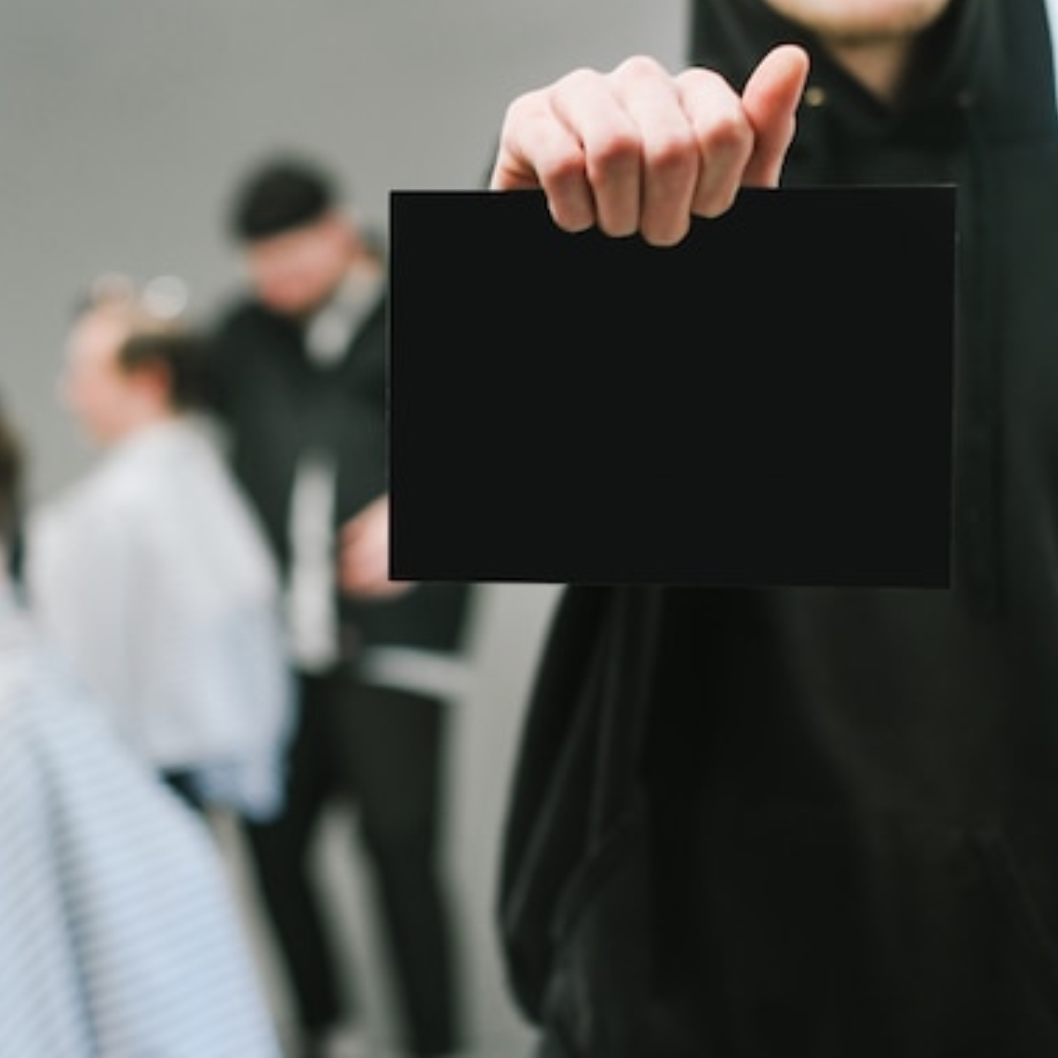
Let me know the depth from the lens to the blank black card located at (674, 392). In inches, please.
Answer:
around 41 inches
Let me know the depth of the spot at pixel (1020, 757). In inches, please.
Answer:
around 47 inches
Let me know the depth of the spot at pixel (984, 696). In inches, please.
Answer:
around 47 inches
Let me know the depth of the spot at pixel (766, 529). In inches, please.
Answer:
around 41 inches
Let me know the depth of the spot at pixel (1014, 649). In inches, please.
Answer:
around 47 inches
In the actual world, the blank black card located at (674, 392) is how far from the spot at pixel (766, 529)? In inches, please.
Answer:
around 3 inches
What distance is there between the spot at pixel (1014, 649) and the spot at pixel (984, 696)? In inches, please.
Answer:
around 1 inch
